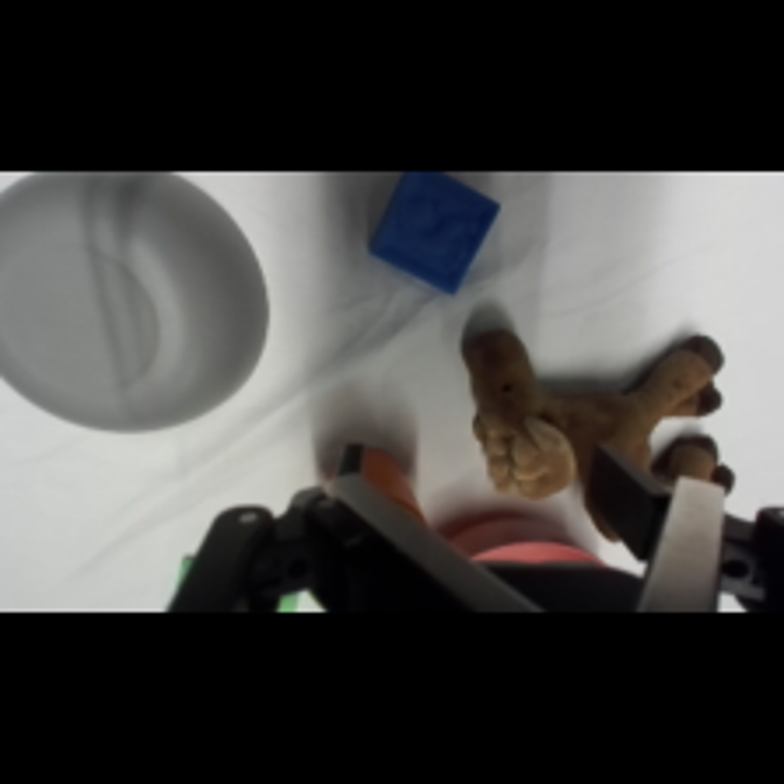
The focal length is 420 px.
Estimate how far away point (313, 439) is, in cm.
32.8
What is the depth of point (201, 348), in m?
0.251
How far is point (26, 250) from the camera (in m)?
0.220
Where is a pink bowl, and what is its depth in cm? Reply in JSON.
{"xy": [509, 526], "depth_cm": 33.2}
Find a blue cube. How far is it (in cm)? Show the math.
Location: (432, 229)
Edges: (388, 204), (479, 250)
Span in pixels = sqrt((479 - 388)**2 + (250 - 204)**2) = 102 px
Actual span ~ 5.7 cm
Distance from the camera = focal length * actual span / span in pixels = 420 * 5.7 / 102 = 23.5 cm
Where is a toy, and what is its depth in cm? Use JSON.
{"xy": [579, 421], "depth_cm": 28.5}
